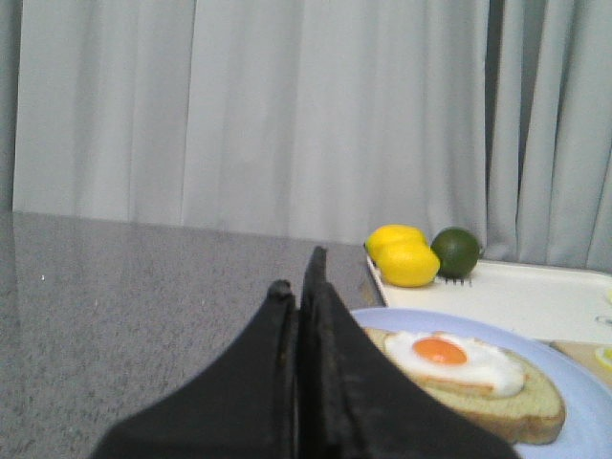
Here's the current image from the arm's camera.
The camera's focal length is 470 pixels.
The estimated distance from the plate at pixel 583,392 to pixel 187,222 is 62 centimeters.
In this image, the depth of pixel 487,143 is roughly 77 centimeters.
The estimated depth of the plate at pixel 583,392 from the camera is 35 centimeters.
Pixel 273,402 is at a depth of 7 centimeters.
